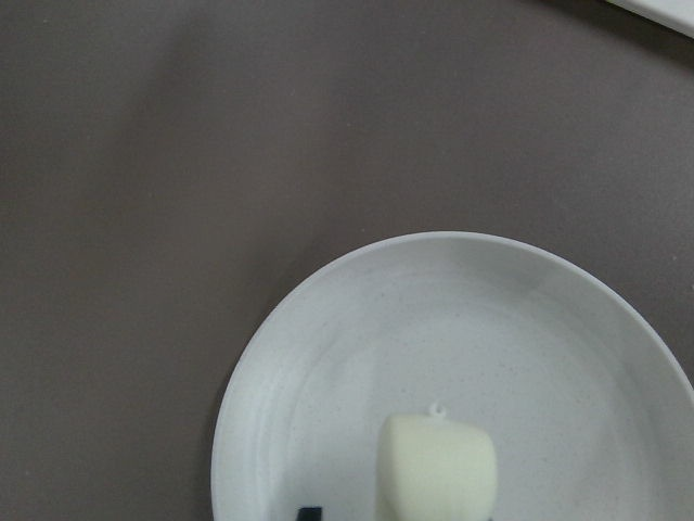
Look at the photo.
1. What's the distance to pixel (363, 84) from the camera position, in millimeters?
approx. 267 millimeters
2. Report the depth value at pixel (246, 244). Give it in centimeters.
approx. 26.2 centimeters
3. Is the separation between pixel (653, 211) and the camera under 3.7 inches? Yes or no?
no
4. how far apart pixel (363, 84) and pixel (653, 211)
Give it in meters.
approx. 0.154 meters
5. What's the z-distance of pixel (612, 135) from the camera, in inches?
approx. 9.4 inches
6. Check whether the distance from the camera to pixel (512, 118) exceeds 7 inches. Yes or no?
yes
